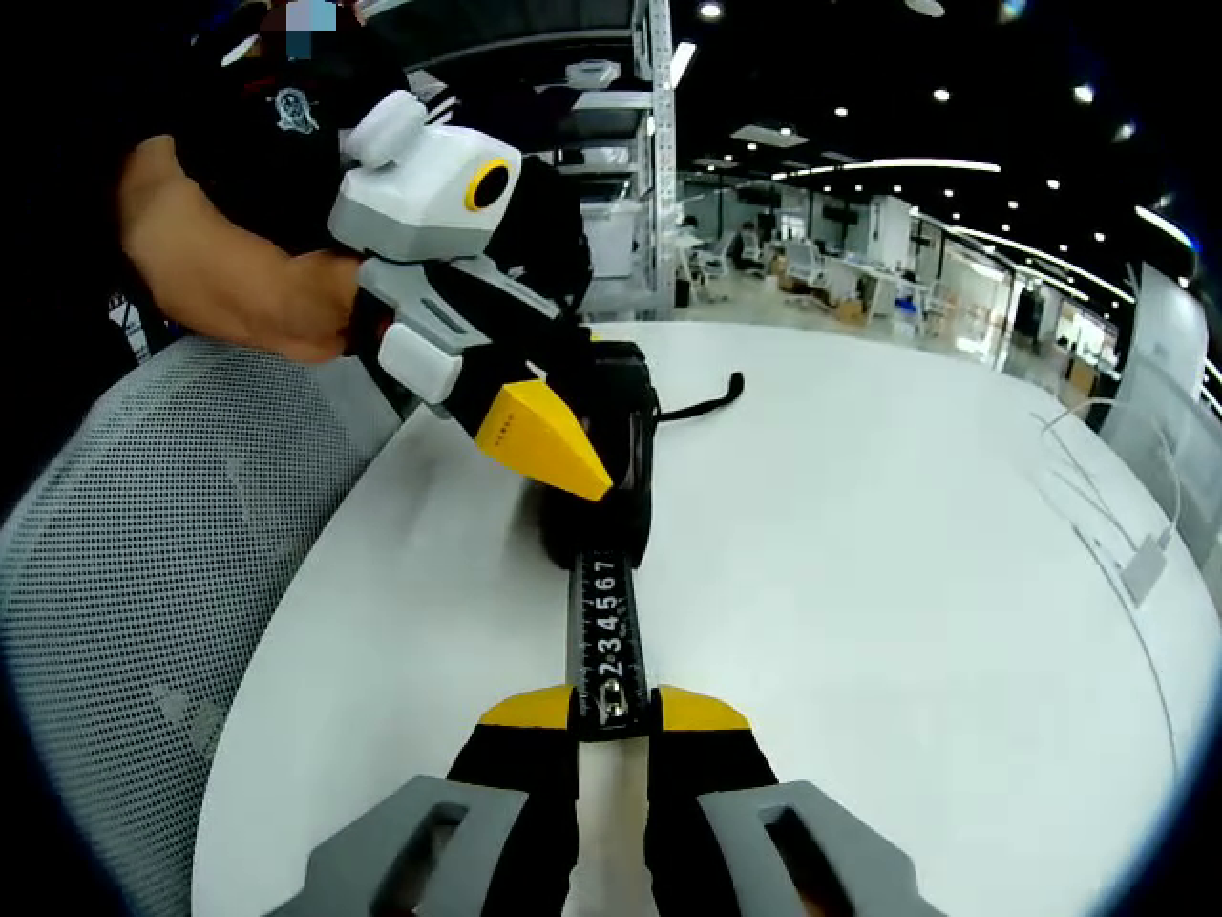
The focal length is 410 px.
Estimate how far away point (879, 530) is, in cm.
19.7
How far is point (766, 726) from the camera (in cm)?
12.0
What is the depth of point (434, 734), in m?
0.117
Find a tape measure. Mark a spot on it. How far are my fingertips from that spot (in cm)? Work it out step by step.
Where the fingertips would meet: at (627, 672), depth ≈ 12.5 cm
Tape measure: at (604, 635), depth ≈ 14.2 cm
Ahead = object depth − fingertip depth = 14.2 − 12.5 = 1.7 cm
Right of the fingertips ≈ -0.8 cm
Down from the fingertips ≈ -0.7 cm
Total distance = √(ahead² + right² + down²) = √(1.7² + (-0.8)² + (-0.7)²) = 2.0 cm
